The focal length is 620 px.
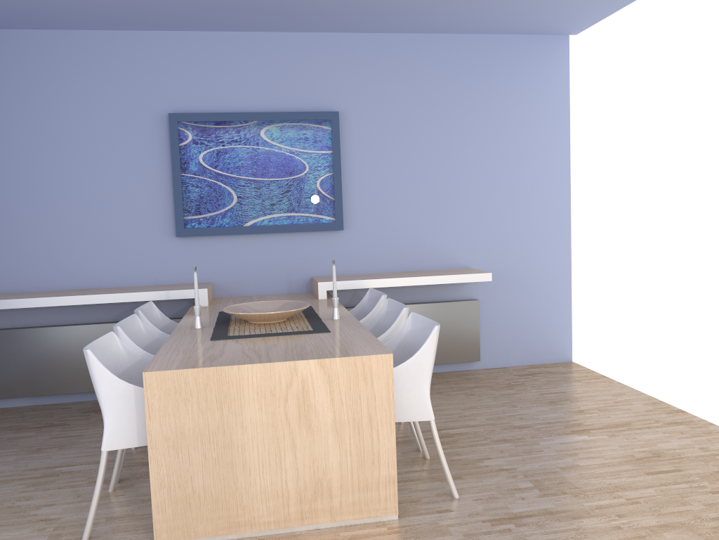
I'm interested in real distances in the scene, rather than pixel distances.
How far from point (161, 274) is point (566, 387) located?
10.2ft

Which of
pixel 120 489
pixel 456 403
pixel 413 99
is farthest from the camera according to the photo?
pixel 413 99

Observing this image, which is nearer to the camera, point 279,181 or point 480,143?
point 279,181

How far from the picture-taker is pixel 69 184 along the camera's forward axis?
452 centimetres

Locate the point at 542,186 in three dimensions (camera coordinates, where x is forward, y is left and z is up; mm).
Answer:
(5127, -1506, 685)

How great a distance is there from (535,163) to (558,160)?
206 mm

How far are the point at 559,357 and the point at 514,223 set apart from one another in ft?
3.96

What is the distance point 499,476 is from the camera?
305 cm

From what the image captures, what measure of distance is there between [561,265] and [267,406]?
344 cm

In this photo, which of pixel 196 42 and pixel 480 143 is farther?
pixel 480 143

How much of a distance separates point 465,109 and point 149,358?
315 centimetres

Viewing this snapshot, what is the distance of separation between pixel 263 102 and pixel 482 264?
2152 mm

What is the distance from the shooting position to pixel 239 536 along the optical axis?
2.55 metres

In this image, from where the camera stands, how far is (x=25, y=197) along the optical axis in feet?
14.7

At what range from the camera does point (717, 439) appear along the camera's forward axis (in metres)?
3.42

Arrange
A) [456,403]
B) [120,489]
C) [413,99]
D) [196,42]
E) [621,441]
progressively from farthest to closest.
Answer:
1. [413,99]
2. [196,42]
3. [456,403]
4. [621,441]
5. [120,489]

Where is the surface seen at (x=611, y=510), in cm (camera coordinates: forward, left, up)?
(267, -108, -103)

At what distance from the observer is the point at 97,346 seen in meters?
2.85

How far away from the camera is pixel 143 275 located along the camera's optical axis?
183 inches

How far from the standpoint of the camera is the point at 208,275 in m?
4.73

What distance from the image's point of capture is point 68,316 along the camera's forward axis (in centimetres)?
459

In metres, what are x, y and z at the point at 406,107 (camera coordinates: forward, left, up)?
(4.89, -0.37, 1.28)

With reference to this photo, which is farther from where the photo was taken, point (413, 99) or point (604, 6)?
point (413, 99)
